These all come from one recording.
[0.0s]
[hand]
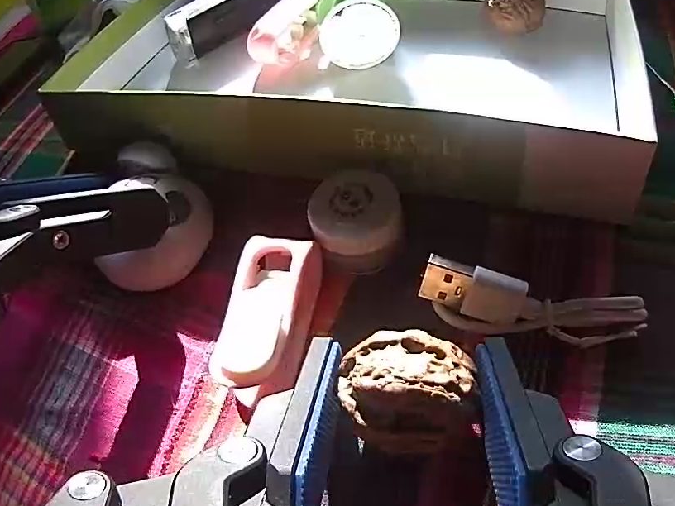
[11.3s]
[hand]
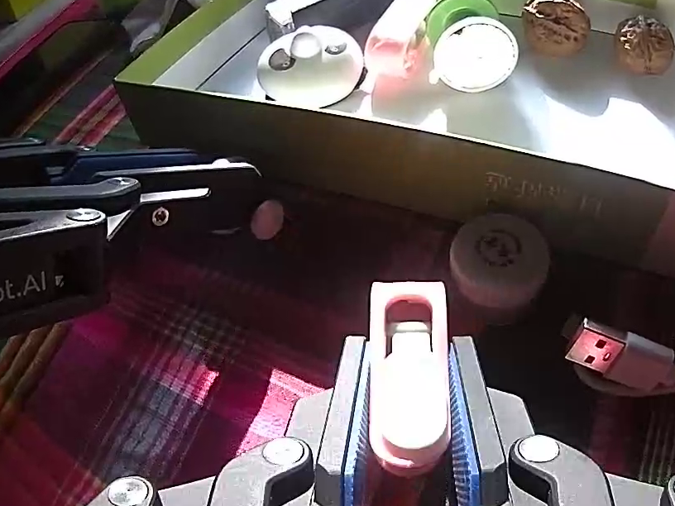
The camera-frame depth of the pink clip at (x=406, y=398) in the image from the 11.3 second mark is 103 millimeters.
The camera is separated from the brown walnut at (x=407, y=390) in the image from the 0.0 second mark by 100 millimeters.
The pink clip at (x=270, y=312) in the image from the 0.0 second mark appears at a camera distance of 120 millimeters.
